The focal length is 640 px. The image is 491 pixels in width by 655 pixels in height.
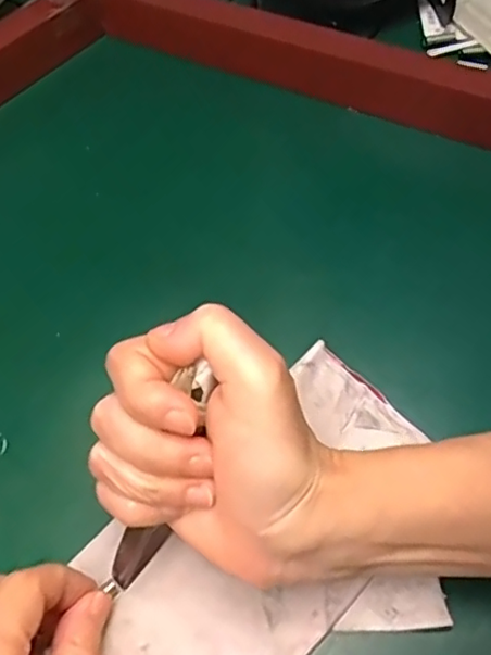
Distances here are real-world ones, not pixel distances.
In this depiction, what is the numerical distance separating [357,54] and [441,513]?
28.6 centimetres

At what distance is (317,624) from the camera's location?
260 millimetres

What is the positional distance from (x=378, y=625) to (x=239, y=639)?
0.054 meters

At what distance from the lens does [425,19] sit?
0.469 m

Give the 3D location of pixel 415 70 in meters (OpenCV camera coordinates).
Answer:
(0.104, -0.157, 0.380)

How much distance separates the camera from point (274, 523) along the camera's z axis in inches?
8.32

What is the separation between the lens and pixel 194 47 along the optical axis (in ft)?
1.431

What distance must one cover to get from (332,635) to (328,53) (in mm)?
322

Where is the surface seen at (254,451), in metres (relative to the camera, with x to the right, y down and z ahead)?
(0.003, 0.038, 0.206)

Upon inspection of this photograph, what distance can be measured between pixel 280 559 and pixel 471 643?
91 millimetres

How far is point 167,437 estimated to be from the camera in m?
0.224

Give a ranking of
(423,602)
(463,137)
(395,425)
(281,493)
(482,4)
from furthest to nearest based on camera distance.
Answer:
(482,4) → (463,137) → (395,425) → (423,602) → (281,493)

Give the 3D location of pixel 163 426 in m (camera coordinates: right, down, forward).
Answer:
(-0.028, 0.033, 0.222)

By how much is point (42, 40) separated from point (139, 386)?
0.307 metres

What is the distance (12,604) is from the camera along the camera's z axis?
0.220 m

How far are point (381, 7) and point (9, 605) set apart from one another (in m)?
0.433

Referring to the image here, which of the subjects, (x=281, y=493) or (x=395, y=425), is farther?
(x=395, y=425)

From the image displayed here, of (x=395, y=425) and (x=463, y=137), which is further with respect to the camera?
(x=463, y=137)

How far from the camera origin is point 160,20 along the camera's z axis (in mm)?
431

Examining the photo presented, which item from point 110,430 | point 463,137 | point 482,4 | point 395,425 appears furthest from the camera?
point 482,4

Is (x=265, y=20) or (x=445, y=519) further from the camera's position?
(x=265, y=20)

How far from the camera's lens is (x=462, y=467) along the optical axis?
0.231m

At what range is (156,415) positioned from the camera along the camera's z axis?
0.723 ft
